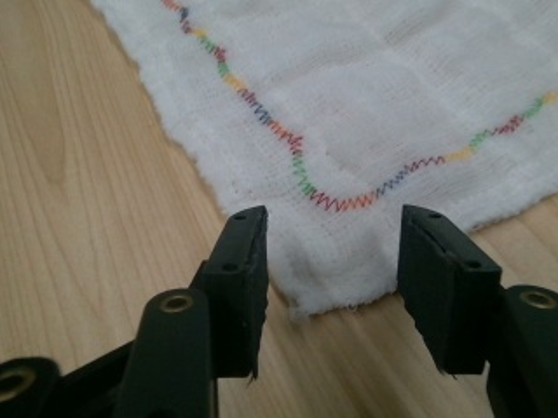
Measured from the camera, point (250, 49) is 159 mm away.
Between point (220, 194) and point (435, 314), the one more in the foreground is point (435, 314).
In the depth comparison of point (288, 260) and point (302, 47), the closer one is point (288, 260).
Point (44, 94) appears at a camera distance of 162 mm.
In camera coordinates, point (75, 309) has a depth of 120 mm.
A straight line from point (44, 94) to point (220, 194) would be 93 mm long.
